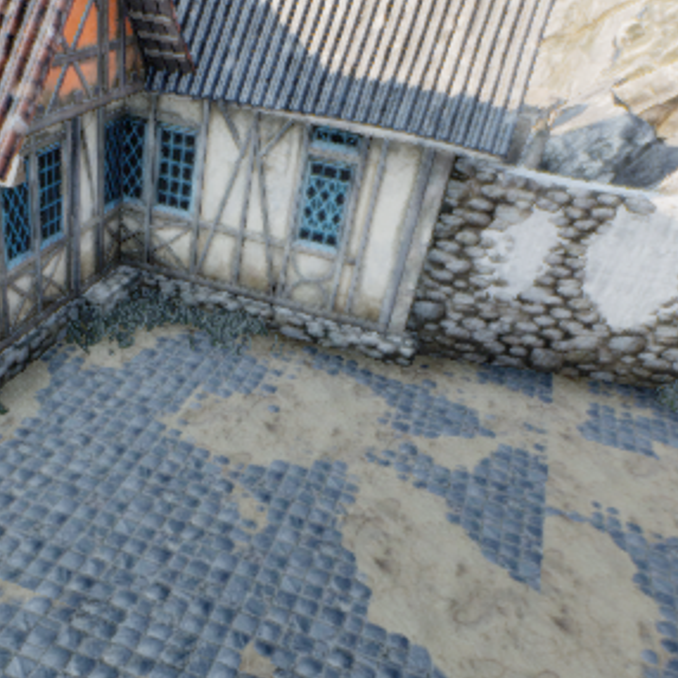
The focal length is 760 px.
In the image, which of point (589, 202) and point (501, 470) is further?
point (589, 202)

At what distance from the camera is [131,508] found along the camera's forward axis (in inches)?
333

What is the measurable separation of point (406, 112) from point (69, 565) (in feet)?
24.4

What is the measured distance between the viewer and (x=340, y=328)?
42.3 ft

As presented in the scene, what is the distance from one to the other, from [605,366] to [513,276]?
2.40 m

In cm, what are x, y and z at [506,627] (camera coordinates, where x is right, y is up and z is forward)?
(178, -313, 806)

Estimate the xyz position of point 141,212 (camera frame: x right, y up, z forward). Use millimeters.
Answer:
(-3362, 2001, 12963)

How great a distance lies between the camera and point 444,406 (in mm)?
11978

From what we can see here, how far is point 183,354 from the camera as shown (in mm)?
11873

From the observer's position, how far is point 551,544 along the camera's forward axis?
374 inches

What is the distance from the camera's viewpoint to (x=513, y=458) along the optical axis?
11050mm

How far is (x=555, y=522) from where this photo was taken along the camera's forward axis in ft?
32.5

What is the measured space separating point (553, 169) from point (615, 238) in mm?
10378

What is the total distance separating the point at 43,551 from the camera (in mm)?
7548

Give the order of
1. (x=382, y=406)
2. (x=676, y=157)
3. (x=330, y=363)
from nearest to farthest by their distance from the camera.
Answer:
1. (x=382, y=406)
2. (x=330, y=363)
3. (x=676, y=157)

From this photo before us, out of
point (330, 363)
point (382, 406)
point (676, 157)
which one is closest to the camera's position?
point (382, 406)

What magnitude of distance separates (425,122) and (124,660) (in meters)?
8.05

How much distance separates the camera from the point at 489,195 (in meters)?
12.2

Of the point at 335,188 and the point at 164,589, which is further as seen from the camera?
the point at 335,188

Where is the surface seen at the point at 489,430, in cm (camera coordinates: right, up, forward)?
(215, -146, 1161)

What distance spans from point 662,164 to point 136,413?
1646 centimetres

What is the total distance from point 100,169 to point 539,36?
6321 mm

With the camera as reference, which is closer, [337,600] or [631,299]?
[337,600]
